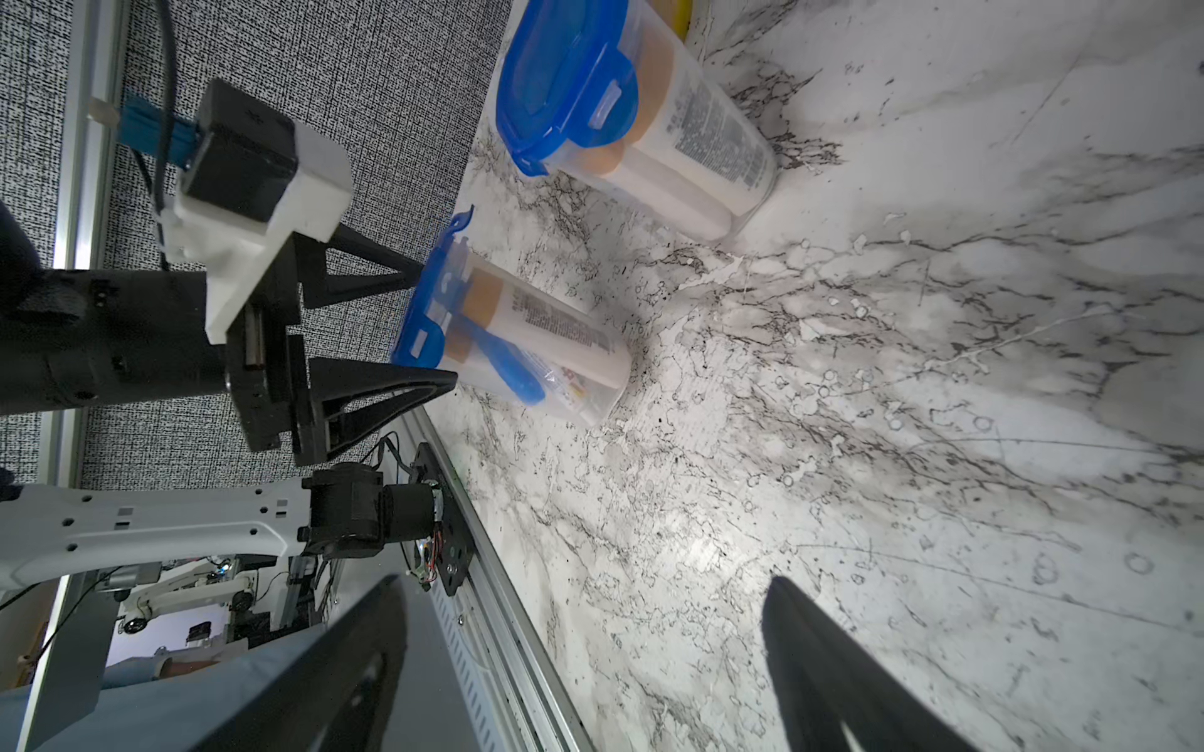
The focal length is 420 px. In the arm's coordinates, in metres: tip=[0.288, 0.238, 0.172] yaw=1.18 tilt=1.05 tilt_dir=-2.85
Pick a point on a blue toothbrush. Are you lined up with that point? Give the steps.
Blue toothbrush: at (510, 371)
Spot straight below the gripper: (843, 547)
Error right in the image ≈ -0.139 m
Error up in the image ≈ 0.089 m
Image right, in the arm's axes = (cos(yaw), sin(yaw)) = (cos(1.18), sin(1.18)) = (0.381, 0.925)
Image up, in the arm's axes = (-sin(yaw), cos(yaw)) = (-0.925, 0.381)
Move = error right × image right + error up × image up = -0.139 × (0.381, 0.925) + 0.089 × (-0.925, 0.381) = (-0.135, -0.095) m
Goal = tip + move = (0.288, 0.238) + (-0.135, -0.095) = (0.153, 0.143) m
Length of the move = √((-0.135)² + (-0.095)²) = 0.165 m
Lined up (within 0.02 m)? 0.165 ≥ 0.02, so no
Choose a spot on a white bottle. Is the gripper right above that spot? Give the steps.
White bottle: at (554, 321)
Spot straight below the gripper: (843, 547)
Error right in the image ≈ -0.121 m
Error up in the image ≈ 0.119 m
Image right, in the arm's axes = (cos(yaw), sin(yaw)) = (cos(1.18), sin(1.18)) = (0.381, 0.925)
Image up, in the arm's axes = (-sin(yaw), cos(yaw)) = (-0.925, 0.381)
Move = error right × image right + error up × image up = -0.121 × (0.381, 0.925) + 0.119 × (-0.925, 0.381) = (-0.156, -0.067) m
Goal = tip + move = (0.288, 0.238) + (-0.156, -0.067) = (0.132, 0.171) m
Length of the move = √((-0.156)² + (-0.067)²) = 0.170 m
Lined up (within 0.02 m)? 0.170 ≥ 0.02, so no
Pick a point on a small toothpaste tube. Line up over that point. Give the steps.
Small toothpaste tube: at (577, 395)
Spot straight below the gripper: (843, 547)
Error right in the image ≈ -0.148 m
Error up in the image ≈ 0.085 m
Image right, in the arm's axes = (cos(yaw), sin(yaw)) = (cos(1.18), sin(1.18)) = (0.381, 0.925)
Image up, in the arm's axes = (-sin(yaw), cos(yaw)) = (-0.925, 0.381)
Move = error right × image right + error up × image up = -0.148 × (0.381, 0.925) + 0.085 × (-0.925, 0.381) = (-0.135, -0.105) m
Goal = tip + move = (0.288, 0.238) + (-0.135, -0.105) = (0.153, 0.133) m
Length of the move = √((-0.135)² + (-0.105)²) = 0.171 m
Lined up before moving (within 0.02 m)? 0.171 ≥ 0.02, so no
